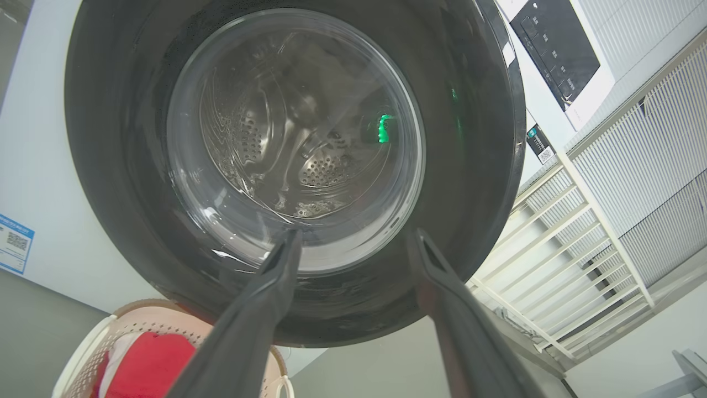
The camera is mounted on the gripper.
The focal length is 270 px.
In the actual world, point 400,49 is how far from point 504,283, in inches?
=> 81
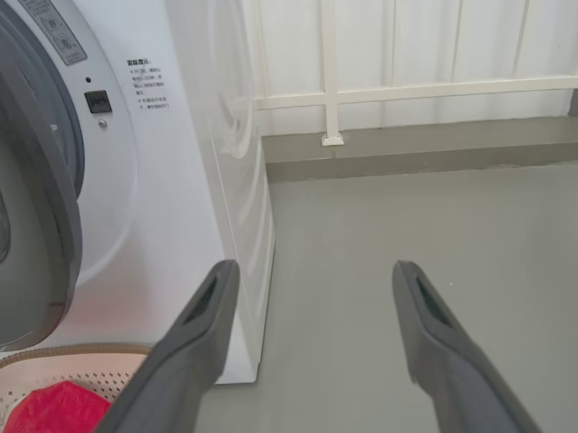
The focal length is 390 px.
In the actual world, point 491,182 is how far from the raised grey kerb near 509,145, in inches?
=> 6
